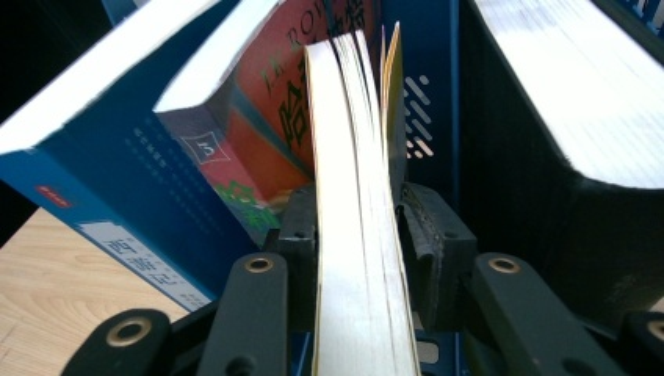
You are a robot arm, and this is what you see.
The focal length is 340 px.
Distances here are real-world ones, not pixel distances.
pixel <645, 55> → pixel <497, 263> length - 88 millimeters
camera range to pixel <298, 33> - 109 millimeters
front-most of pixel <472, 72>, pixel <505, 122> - Pixel <505, 122>
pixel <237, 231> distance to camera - 177 millimeters
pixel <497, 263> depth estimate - 69 millimeters
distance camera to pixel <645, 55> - 102 millimeters
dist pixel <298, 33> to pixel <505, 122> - 77 millimeters
